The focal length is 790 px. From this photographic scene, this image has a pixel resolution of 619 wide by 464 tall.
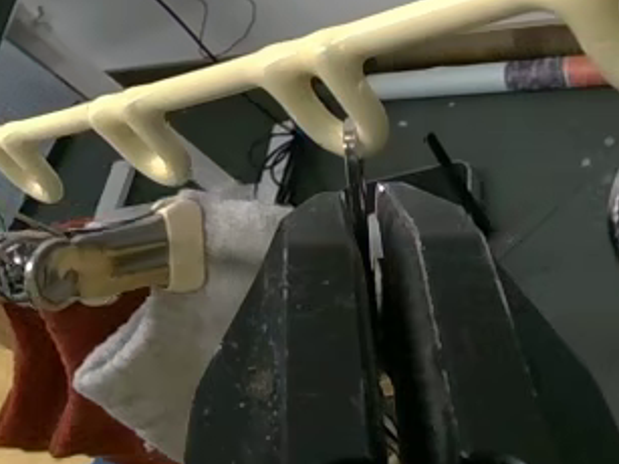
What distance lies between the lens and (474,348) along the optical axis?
69 millimetres

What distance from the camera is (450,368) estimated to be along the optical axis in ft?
0.22

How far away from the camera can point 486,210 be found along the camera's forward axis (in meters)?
1.21

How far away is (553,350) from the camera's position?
0.07 metres

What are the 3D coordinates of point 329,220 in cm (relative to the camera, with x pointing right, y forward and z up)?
(0.2, 8.9, 0.1)

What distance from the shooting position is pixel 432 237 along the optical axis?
0.08m

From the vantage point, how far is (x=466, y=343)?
6.9 centimetres

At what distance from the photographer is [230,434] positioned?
0.07 meters

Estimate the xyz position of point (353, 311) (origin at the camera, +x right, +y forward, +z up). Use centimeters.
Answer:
(0.4, 7.3, -0.7)

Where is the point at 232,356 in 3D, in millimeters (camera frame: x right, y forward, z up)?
(-7, 73, -11)

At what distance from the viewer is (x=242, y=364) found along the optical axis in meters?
0.07

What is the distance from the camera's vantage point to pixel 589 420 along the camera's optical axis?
0.07m
